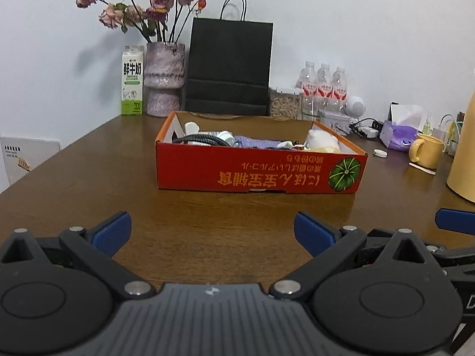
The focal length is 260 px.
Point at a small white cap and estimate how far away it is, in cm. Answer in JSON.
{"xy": [379, 153], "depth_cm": 58.3}
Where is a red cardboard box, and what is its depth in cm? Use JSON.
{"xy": [259, 174], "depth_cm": 35.3}
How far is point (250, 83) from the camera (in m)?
0.761
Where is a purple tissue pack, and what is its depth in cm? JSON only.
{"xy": [399, 139], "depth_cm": 65.1}
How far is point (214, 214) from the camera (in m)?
0.314
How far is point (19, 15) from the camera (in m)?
0.786
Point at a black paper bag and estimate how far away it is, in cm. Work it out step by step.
Pixel: (230, 65)
Endpoints: (189, 53), (270, 57)
Size in pixels = sqrt((270 - 189)^2 + (57 - 53)^2) = 81 px
True size: about 24.7 cm
Depth = focal length * true size / size in pixels = 260 * 24.7 / 81 = 79.3 cm
